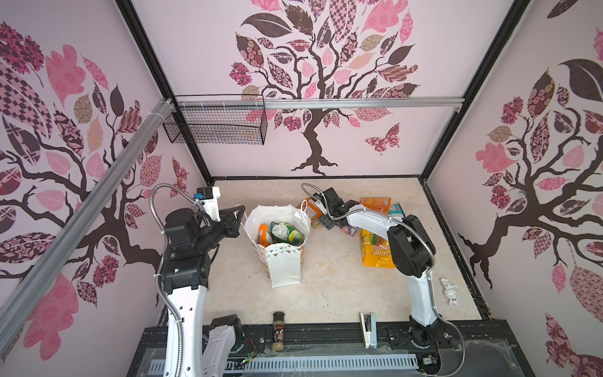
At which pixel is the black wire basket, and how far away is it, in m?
(202, 122), 0.974 m
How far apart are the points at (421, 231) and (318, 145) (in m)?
0.706
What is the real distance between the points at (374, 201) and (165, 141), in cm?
91.3
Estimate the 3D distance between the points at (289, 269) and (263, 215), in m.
0.211
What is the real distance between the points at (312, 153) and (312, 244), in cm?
47.1
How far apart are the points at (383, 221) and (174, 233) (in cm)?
49.6
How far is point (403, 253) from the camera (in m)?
0.544
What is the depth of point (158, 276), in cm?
46.5
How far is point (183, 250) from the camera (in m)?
0.490
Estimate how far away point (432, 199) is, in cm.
121.1
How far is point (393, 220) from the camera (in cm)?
59.8
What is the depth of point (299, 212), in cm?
78.9
